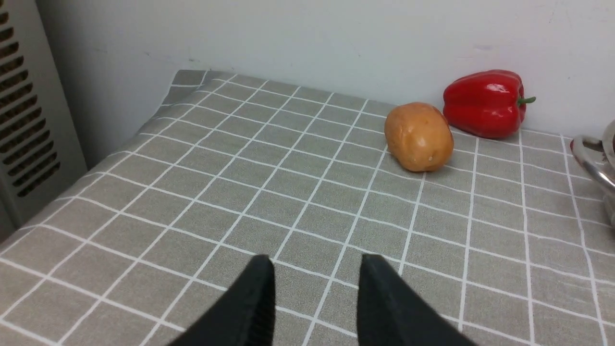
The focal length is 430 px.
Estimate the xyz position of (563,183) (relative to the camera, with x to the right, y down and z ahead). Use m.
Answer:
(0.258, 0.005, 0.442)

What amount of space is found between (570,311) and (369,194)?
0.181m

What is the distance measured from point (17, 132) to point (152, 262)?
0.334 metres

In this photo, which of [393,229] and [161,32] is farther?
[161,32]

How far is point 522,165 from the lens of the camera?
0.464 m

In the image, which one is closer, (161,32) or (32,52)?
(32,52)

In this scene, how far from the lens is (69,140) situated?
0.614m

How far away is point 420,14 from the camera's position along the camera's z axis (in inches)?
19.69

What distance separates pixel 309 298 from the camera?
0.307m

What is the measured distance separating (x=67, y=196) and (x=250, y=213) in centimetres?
15.9

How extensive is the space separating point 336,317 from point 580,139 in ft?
0.809

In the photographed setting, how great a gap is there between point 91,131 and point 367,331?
0.797 meters

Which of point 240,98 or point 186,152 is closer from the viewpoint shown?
point 186,152

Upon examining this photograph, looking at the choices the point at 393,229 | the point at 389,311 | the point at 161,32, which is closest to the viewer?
the point at 389,311

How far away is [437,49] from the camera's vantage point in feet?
1.694

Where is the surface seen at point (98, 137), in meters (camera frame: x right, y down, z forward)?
(-0.380, -0.075, 0.786)

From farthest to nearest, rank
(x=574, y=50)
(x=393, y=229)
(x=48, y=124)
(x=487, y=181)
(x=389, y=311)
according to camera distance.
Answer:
(x=48, y=124) > (x=574, y=50) > (x=487, y=181) > (x=393, y=229) > (x=389, y=311)

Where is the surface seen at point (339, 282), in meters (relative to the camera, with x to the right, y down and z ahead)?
(0.022, 0.077, 0.321)

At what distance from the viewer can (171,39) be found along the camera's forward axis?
24.40 inches

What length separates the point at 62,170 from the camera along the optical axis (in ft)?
2.016

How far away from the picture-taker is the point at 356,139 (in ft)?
1.598

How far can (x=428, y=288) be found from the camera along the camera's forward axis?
0.322 meters

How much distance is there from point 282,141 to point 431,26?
22.0cm
